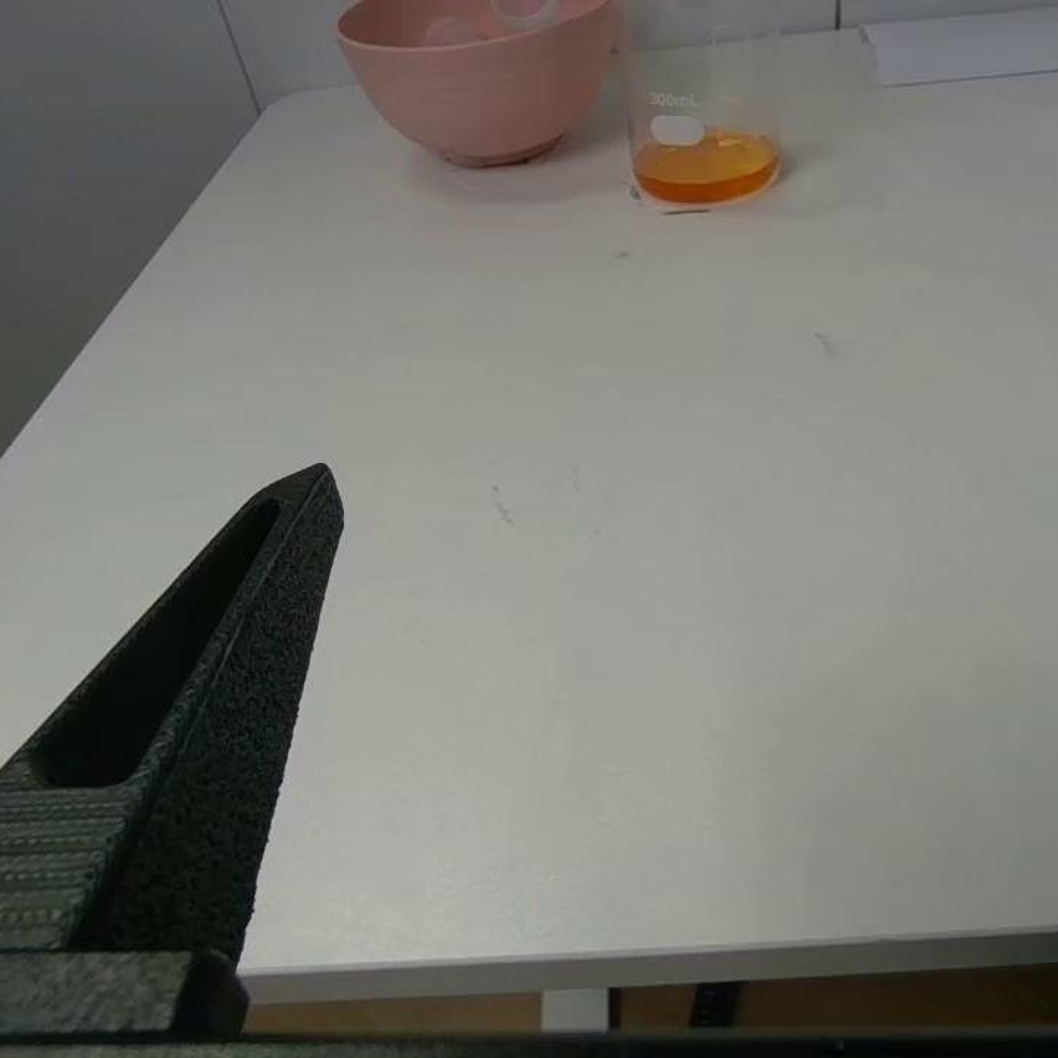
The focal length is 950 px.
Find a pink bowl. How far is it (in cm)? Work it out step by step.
Pixel: (488, 97)
Edges: (360, 83), (601, 83)
Size in pixels = 601 - 360 = 241 px
Real size ≈ 12.2 cm
Distance = focal length × real size / size in pixels = 950 × 12.2 / 241 = 48.1 cm
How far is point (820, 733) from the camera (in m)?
0.243
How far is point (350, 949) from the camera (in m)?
0.216
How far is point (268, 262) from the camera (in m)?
0.457
